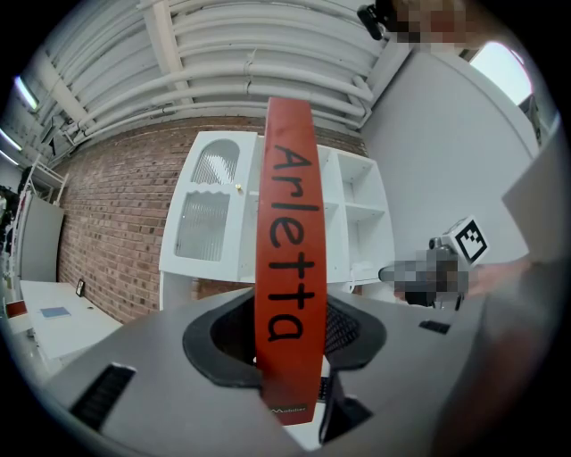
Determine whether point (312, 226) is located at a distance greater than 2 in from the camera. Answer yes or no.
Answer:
Yes
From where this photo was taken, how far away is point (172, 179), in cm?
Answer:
75.8 cm
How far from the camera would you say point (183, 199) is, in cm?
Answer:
43.8 cm
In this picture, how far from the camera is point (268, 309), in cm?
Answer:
7.8 cm
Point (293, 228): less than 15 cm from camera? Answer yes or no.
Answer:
Yes
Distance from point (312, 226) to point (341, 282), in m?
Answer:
0.533 m
